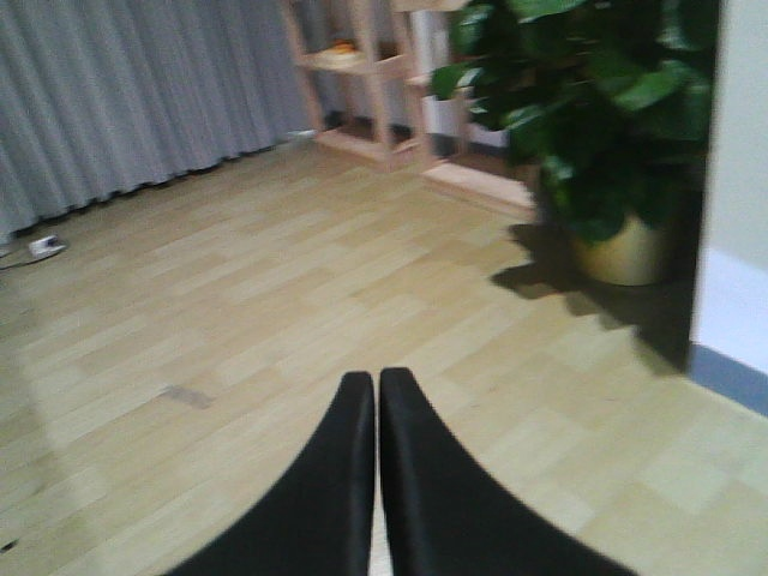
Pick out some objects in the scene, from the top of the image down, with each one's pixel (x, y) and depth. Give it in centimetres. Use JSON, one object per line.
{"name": "gray curtain", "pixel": [100, 99], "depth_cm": 283.9}
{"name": "green potted plant", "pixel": [611, 100], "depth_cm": 119.8}
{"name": "wooden shelf", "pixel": [461, 178], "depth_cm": 251.2}
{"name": "white power strip", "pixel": [48, 246], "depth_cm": 262.5}

